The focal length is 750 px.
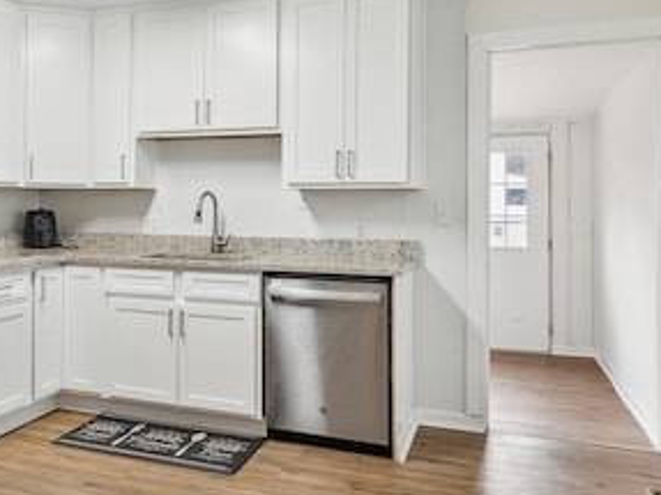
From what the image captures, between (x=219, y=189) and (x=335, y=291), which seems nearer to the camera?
(x=335, y=291)

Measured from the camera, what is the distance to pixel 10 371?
364 cm

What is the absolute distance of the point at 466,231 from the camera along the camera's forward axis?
4307mm

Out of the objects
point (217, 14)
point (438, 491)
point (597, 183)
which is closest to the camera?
point (438, 491)

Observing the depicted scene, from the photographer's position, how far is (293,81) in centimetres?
408

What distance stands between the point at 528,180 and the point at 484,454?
11.8 ft

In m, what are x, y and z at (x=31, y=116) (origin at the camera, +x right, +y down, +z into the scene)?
(-1.76, -0.78, 4.17)

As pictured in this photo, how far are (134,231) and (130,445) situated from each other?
1.50 meters

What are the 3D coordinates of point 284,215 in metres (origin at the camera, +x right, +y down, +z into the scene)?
(-0.29, -0.19, 4.48)

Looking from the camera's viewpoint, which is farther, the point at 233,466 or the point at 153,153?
the point at 153,153

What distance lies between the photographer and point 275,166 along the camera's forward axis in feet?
14.7

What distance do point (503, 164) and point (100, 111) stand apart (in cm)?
394

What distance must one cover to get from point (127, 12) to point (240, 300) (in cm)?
190

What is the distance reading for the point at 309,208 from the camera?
4.43 meters

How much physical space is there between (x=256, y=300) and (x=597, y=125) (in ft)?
13.3

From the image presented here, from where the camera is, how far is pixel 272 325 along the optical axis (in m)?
3.84

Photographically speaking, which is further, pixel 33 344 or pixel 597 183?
pixel 597 183

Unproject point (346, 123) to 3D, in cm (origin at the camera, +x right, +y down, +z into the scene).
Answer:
(7, -66, 403)

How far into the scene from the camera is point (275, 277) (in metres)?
3.82

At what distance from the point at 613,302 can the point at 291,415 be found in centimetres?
309

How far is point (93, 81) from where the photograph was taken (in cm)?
441

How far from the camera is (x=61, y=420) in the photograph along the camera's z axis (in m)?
4.06

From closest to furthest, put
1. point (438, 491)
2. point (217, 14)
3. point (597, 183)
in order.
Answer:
1. point (438, 491)
2. point (217, 14)
3. point (597, 183)
